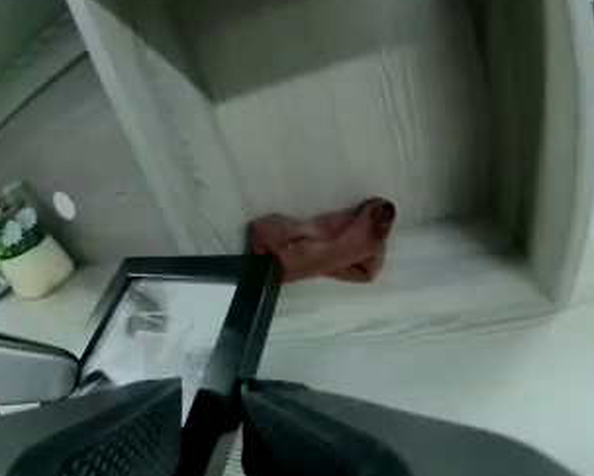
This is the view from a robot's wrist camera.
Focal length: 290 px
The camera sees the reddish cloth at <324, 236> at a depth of 0.279 m.
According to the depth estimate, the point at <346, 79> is 0.251 m from the camera.
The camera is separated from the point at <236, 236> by 0.288 m.
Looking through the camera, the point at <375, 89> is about 0.253 m away.
